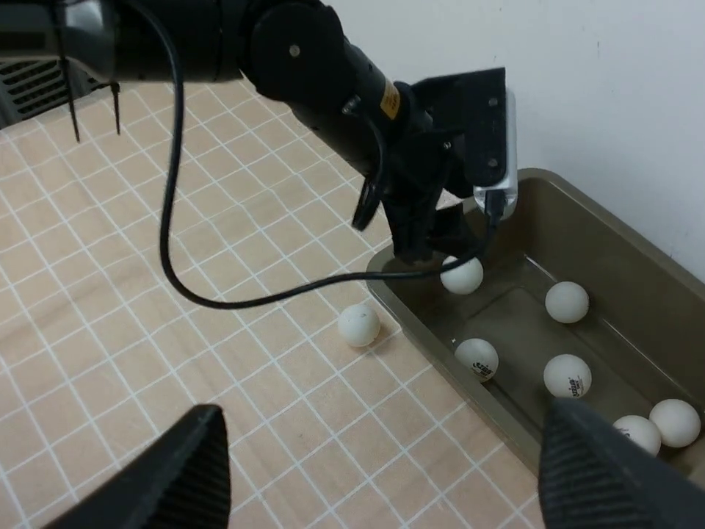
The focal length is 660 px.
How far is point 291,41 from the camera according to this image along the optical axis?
0.343 m

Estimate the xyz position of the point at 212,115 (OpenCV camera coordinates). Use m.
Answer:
(-0.177, -0.189, 0.853)

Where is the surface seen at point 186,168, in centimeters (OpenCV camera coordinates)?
(-19.5, -11.3, 79.3)

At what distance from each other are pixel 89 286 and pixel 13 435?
16.3 centimetres

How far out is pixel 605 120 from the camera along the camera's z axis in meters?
0.588

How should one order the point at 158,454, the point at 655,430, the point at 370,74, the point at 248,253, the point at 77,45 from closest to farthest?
the point at 158,454
the point at 77,45
the point at 370,74
the point at 655,430
the point at 248,253

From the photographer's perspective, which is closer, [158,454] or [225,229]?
[158,454]

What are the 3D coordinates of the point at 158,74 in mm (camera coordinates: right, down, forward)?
(-95, -93, 331)

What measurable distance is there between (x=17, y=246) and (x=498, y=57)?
1.747 ft

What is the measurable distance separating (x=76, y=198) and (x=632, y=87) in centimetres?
58.5

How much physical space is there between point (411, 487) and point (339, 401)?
100 mm

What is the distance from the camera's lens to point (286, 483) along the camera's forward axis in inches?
21.95

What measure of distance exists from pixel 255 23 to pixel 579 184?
413 mm

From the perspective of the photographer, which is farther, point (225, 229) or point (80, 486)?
point (225, 229)

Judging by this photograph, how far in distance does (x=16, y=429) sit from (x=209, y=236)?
0.263 metres

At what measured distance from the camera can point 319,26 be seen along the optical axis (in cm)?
34.5

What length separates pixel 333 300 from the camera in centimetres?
67.7

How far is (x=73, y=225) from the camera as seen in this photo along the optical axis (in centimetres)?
73.4

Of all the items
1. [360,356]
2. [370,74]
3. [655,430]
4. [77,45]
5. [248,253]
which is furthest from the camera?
[248,253]

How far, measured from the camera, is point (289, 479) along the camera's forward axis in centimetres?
55.9

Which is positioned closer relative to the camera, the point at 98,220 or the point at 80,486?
the point at 80,486

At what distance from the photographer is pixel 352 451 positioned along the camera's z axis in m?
0.575

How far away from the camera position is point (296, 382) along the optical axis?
617mm
